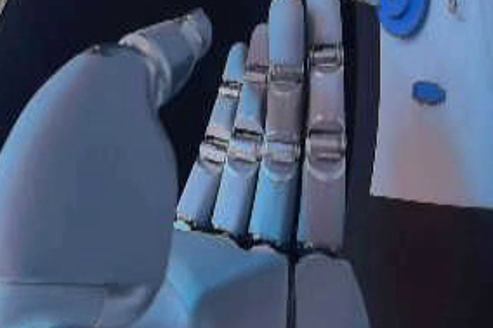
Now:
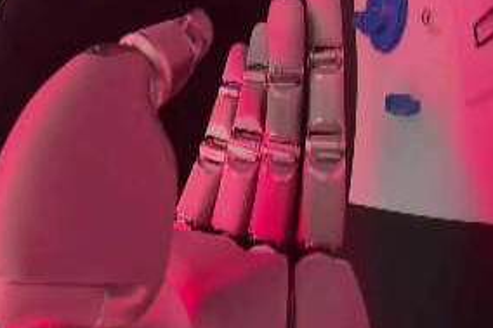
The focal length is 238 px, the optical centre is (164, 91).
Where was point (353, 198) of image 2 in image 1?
[373, 190]
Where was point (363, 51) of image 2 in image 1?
[387, 38]
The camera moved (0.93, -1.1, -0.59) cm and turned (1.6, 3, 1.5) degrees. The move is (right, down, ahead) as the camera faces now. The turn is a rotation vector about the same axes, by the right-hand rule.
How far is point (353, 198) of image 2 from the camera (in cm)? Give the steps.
In image 1: (373, 190)
Lens distortion: too large to triangulate
Depth ≈ 20.3 cm
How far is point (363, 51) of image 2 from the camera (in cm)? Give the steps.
In image 1: (387, 38)
Lens distortion: too large to triangulate
Depth ≈ 22.0 cm
